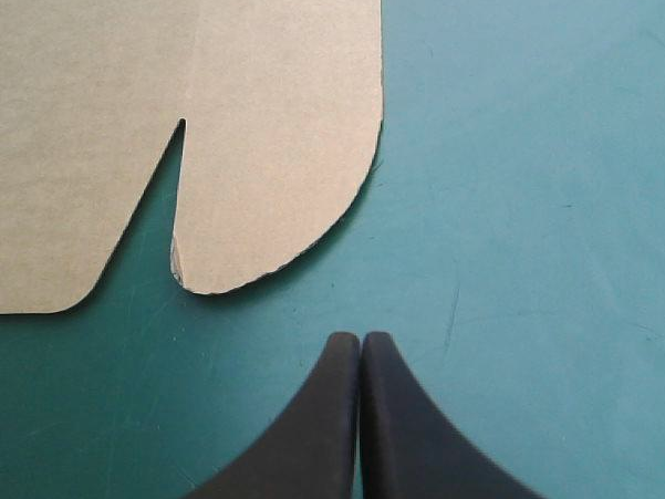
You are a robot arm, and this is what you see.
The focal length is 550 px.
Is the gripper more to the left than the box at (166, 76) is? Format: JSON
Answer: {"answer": false}
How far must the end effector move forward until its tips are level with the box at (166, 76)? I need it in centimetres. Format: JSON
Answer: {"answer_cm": 19.3}
